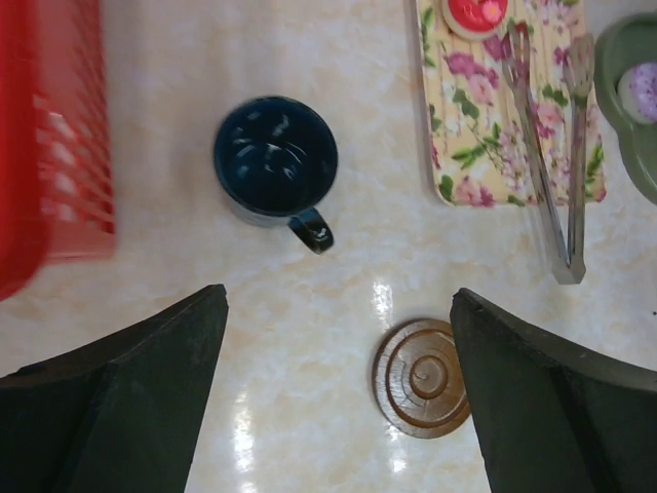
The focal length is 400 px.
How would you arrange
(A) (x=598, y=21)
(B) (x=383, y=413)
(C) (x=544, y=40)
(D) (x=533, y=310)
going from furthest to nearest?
1. (A) (x=598, y=21)
2. (C) (x=544, y=40)
3. (D) (x=533, y=310)
4. (B) (x=383, y=413)

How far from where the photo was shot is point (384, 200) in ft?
1.29

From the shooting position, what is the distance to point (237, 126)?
0.953 ft

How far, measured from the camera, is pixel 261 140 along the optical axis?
0.33 m

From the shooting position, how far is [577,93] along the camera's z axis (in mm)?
458

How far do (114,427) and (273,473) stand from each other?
31.3cm

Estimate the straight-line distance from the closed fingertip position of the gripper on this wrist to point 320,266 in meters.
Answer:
0.22

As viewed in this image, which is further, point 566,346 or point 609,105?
point 609,105

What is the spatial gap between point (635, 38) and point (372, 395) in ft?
1.73

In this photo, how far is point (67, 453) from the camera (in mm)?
64

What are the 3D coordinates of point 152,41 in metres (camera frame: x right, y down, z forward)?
(-0.161, -0.183, 0.353)

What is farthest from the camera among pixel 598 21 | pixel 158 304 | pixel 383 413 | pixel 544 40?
pixel 598 21

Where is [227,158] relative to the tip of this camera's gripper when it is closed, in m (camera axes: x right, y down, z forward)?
(-0.079, -0.084, 0.144)

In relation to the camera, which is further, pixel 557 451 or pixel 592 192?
pixel 592 192

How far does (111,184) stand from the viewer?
1.046 feet

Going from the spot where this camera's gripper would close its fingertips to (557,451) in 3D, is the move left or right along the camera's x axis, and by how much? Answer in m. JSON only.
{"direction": "right", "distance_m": 0.040}

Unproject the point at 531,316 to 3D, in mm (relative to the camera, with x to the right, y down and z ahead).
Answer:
(209, 74, 421)

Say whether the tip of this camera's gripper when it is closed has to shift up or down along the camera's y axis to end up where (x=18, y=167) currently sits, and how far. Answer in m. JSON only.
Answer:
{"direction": "up", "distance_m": 0.041}

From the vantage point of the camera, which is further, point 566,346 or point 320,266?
point 320,266

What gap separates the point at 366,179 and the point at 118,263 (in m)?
0.23

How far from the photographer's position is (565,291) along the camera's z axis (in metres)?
0.43

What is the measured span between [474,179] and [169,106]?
0.996 ft

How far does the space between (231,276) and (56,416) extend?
295 millimetres

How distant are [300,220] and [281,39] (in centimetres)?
20.3

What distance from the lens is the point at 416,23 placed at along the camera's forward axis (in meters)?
0.42

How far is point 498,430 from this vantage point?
101mm

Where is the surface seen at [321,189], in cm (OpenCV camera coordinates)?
(-0.9, -4.2, 29.7)
